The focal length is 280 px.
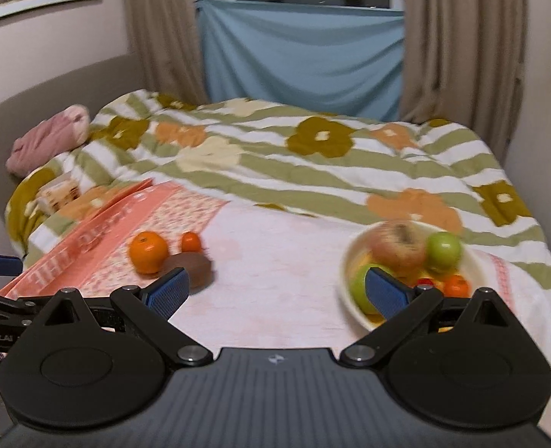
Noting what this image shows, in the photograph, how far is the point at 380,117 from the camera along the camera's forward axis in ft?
4.659

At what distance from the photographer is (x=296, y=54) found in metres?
1.339

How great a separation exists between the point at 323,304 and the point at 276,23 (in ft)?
4.900

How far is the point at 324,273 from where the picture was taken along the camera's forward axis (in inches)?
13.87

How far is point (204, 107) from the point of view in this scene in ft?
4.721

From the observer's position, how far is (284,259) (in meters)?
0.374

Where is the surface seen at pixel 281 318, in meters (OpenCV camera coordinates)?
(0.007, 0.105, 0.304)

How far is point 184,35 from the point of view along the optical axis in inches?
49.52

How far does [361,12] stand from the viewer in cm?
109.3

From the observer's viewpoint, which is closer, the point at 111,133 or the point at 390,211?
the point at 390,211

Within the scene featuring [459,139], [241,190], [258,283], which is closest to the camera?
[258,283]

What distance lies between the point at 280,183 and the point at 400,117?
84.1 centimetres

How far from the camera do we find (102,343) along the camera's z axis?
0.179 ft

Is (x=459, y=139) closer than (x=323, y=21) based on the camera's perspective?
Yes

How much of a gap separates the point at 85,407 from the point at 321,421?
43 mm

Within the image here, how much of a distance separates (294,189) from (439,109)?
0.799 m

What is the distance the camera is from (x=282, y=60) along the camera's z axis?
1377mm

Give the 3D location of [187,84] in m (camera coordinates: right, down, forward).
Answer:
(-0.512, -0.799, 1.455)

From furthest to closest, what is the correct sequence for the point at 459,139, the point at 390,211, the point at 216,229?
the point at 459,139, the point at 390,211, the point at 216,229

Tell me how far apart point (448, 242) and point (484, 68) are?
120.7cm

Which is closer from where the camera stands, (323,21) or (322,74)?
(323,21)

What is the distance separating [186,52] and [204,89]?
253 millimetres

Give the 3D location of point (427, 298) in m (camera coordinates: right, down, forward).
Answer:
(0.050, 0.025, 0.083)
